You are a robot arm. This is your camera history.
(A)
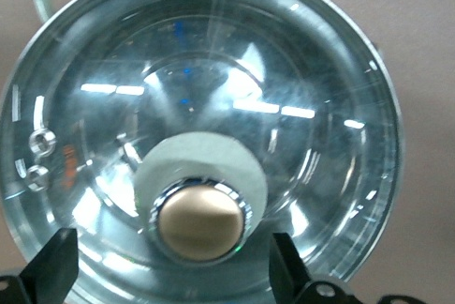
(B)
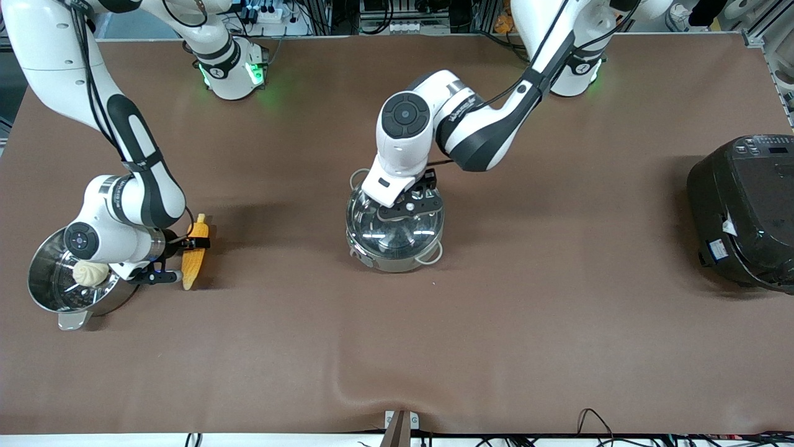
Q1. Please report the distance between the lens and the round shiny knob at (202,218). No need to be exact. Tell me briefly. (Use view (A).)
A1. 16 centimeters from the camera.

